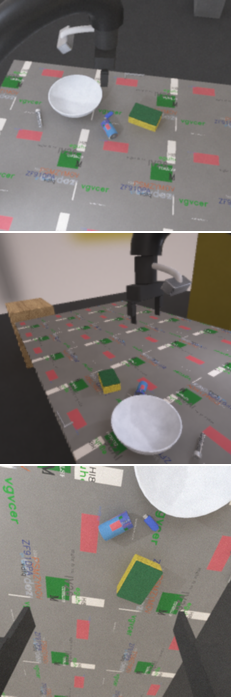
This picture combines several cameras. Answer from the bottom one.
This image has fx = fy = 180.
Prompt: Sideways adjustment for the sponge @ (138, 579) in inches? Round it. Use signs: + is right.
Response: 2

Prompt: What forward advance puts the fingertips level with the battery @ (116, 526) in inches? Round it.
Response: 10

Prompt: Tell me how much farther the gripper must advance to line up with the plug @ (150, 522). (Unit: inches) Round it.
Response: 11

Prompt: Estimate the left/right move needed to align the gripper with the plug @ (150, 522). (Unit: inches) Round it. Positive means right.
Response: 3

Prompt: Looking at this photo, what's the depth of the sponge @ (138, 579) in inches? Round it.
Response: 15

